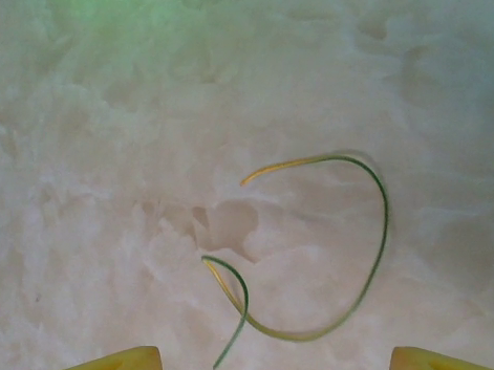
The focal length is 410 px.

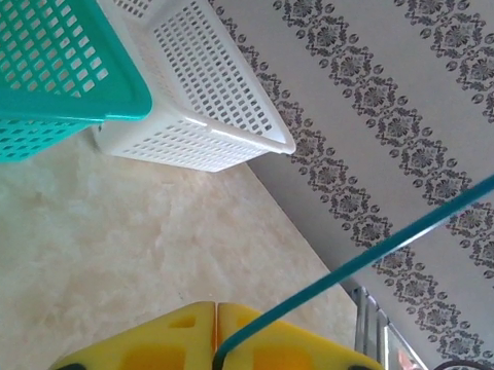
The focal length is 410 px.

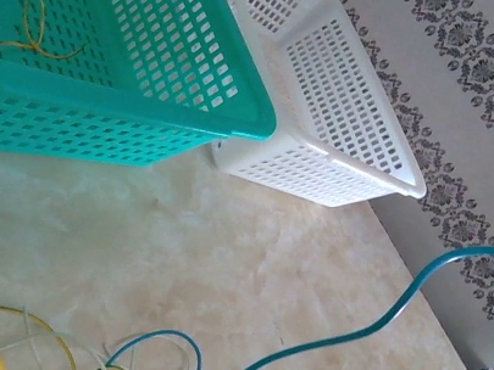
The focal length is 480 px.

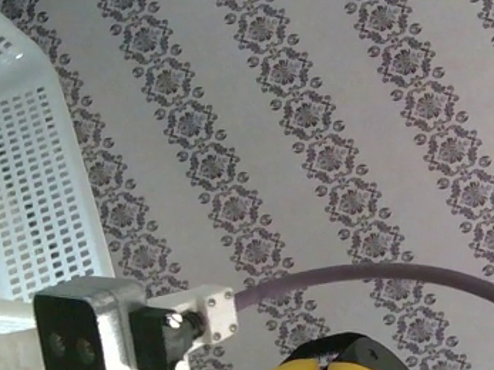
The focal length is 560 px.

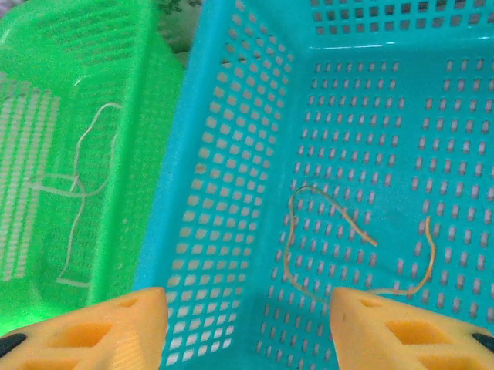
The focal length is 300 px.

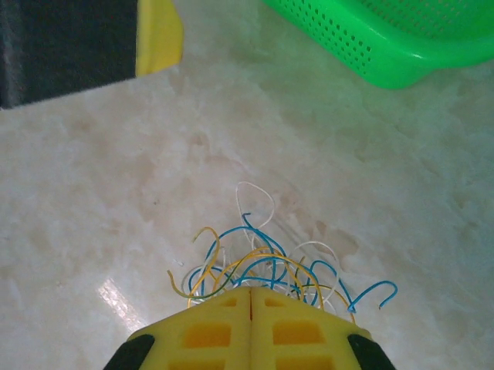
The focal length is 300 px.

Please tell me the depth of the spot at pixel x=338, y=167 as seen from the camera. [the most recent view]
roughly 26.2 centimeters

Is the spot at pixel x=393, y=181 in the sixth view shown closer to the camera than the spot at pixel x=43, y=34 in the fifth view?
yes

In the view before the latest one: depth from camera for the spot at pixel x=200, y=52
roughly 19.1 centimeters

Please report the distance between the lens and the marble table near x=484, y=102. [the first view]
roughly 14.5 centimeters

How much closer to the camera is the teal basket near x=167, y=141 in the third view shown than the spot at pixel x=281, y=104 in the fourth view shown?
36.2 centimeters

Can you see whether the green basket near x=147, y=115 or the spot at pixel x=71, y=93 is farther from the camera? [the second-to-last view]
the spot at pixel x=71, y=93

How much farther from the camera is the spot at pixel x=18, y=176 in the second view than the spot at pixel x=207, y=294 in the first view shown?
8.2 centimeters

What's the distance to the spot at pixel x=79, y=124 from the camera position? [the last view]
roughly 29.1 centimeters

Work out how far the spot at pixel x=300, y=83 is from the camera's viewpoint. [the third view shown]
roughly 66.6 centimeters

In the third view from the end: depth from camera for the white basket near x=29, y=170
roughly 62.1 centimeters

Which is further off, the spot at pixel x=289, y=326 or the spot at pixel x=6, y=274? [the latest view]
the spot at pixel x=6, y=274

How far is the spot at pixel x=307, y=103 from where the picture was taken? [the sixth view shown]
roughly 27.8 centimeters

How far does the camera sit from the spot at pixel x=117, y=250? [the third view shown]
roughly 32.0 centimeters

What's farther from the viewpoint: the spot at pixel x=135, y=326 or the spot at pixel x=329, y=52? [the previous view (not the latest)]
the spot at pixel x=329, y=52

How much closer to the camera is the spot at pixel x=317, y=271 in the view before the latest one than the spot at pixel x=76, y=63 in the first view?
4.5 centimeters

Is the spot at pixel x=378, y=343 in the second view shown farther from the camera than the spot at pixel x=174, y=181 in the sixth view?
yes

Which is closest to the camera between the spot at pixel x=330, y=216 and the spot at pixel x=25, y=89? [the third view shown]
the spot at pixel x=25, y=89

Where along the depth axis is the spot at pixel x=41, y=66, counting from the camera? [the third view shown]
roughly 34.8 centimeters

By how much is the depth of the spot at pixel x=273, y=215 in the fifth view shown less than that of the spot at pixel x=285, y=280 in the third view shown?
18.1 centimeters

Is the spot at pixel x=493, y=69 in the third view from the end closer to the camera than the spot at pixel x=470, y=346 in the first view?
no

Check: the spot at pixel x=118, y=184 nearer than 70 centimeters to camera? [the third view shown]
yes

